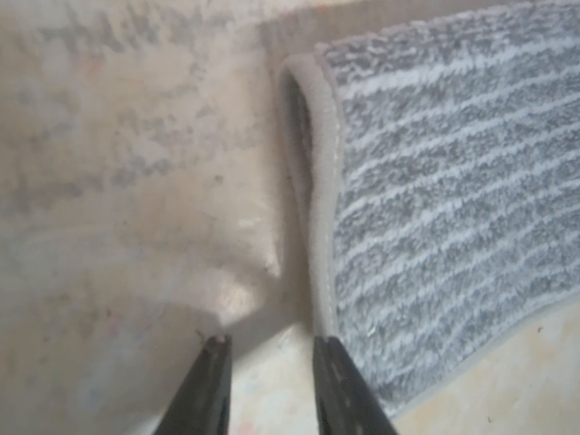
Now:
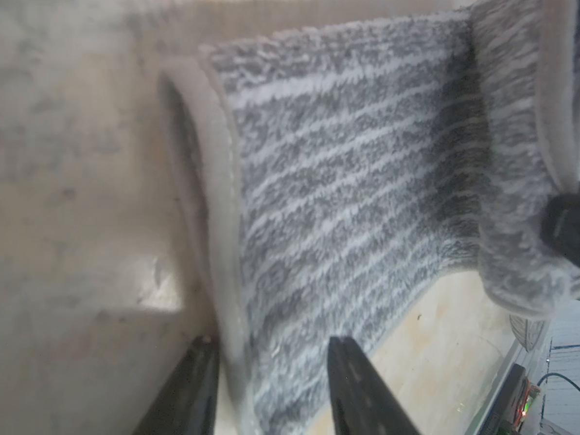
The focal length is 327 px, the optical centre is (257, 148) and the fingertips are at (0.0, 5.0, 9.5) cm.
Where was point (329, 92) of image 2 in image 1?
[435, 83]
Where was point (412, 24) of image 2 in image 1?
[534, 9]
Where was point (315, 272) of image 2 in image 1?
[411, 260]
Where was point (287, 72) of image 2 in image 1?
[394, 65]
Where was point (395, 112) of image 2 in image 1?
[506, 103]
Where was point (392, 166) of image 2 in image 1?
[503, 160]
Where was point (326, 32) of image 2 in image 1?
[435, 24]
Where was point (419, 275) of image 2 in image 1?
[539, 285]
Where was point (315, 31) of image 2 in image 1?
[423, 24]
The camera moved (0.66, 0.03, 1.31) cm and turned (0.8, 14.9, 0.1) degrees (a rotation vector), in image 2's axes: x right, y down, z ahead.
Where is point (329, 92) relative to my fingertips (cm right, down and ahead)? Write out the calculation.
Match in image 1: (435, 83)
Lens distortion: small
With the camera's turn undone = (435, 83) rotated by (-0.8, -14.9, -0.1) degrees = (336, 94)
Parallax in x = 336 - 329 = 7 px, too small to triangulate
Depth by eye ≈ 8.6 cm
Right of the camera = (x - centre x) × depth / focal length = (329 - 257) × 8.6 / 327 = 1.9 cm
Down from the camera = (y - centre y) × depth / focal length = (92 - 148) × 8.6 / 327 = -1.5 cm
Offset = (right, down, depth) - fingertips = (1.9, -1.5, 8.6) - (0.0, 5.0, 9.5) = (1.9, -6.5, -0.9) cm
Would the fingertips close on that exact spot? no
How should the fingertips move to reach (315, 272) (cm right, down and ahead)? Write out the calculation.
Match in image 1: (411, 260)
Lens distortion: small, but non-square pixels can throw off triangulation
Depth by eye ≈ 9.7 cm
Right of the camera ≈ 1.7 cm
Down from the camera ≈ 3.4 cm
Offset = (right, down, depth) - fingertips = (1.7, 3.4, 9.7) - (0.0, 5.0, 9.5) = (1.7, -1.6, 0.2) cm
Would the fingertips close on that exact spot? maybe
